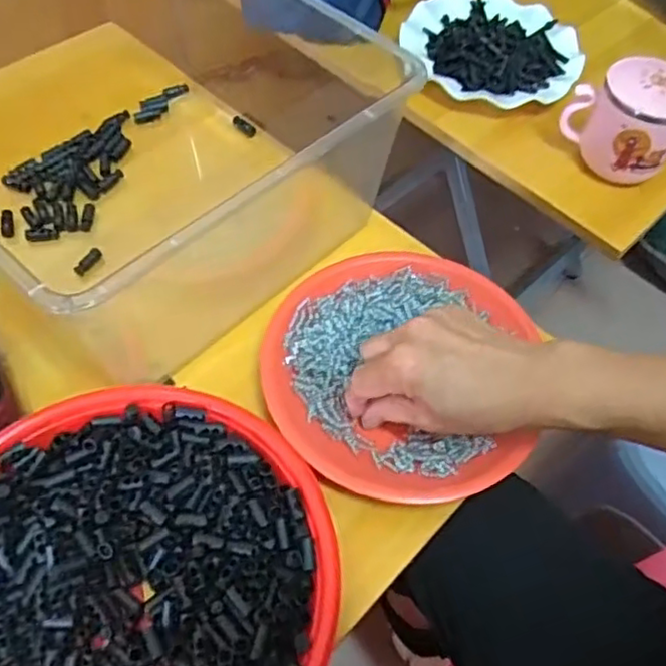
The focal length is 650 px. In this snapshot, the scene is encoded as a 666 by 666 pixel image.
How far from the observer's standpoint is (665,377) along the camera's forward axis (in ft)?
1.110

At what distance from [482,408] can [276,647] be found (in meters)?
0.173

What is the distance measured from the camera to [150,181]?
1.880 ft

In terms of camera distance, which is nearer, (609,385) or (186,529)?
(609,385)

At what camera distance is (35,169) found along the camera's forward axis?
1.851 feet

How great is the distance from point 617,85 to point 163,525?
0.491 meters

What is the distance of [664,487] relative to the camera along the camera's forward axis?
64.9 centimetres

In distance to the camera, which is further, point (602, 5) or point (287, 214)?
point (602, 5)

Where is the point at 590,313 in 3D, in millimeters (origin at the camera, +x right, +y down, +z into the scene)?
(448, -34, 1121)

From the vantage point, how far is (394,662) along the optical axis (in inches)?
32.04

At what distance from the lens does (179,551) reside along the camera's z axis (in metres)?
0.383

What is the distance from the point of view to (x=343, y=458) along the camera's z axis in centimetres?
42.5

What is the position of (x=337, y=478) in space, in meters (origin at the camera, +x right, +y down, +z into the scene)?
(0.003, 0.091, 0.411)

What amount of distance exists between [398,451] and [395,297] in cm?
11.8

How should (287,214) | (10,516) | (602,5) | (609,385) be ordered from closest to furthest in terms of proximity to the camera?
1. (609,385)
2. (10,516)
3. (287,214)
4. (602,5)

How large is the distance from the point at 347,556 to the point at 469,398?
13.3cm

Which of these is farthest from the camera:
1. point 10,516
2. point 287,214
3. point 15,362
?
point 287,214

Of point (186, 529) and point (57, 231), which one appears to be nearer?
point (186, 529)

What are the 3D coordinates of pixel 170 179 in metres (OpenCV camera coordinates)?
(-0.142, -0.135, 0.576)

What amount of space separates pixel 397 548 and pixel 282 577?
79 mm

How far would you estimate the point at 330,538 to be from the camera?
38.4 centimetres

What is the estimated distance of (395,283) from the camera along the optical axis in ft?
1.623

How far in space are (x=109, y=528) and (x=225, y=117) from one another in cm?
39.2
